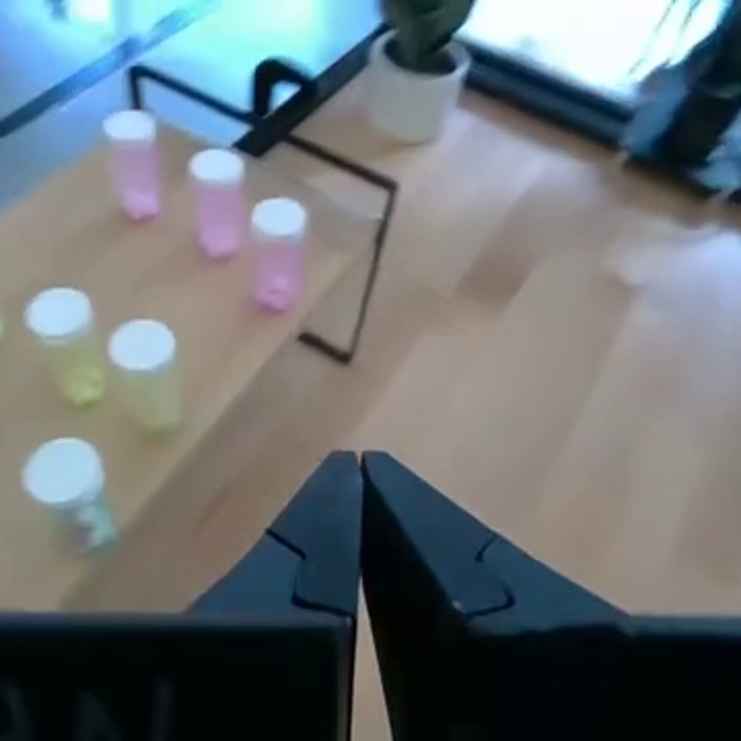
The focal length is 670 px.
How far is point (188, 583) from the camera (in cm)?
43.0
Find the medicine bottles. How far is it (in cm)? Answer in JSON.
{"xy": [145, 371], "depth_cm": 27.4}
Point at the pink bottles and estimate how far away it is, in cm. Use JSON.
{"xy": [221, 200], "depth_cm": 35.6}
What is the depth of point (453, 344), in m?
0.556
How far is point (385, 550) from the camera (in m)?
0.080
